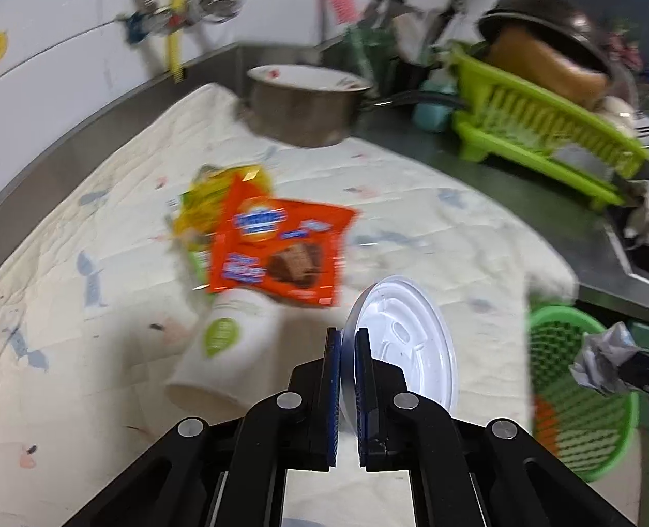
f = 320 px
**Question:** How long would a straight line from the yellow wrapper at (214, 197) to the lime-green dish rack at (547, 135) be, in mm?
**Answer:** 512 millimeters

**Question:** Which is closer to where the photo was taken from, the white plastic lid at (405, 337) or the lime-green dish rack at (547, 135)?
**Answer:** the white plastic lid

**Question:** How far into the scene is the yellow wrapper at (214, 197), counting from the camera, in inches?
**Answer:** 8.7 inches

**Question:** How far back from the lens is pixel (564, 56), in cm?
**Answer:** 29.8 centimeters

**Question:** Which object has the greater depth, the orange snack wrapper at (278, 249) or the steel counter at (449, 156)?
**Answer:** the steel counter

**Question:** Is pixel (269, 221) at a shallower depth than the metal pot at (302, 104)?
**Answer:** yes

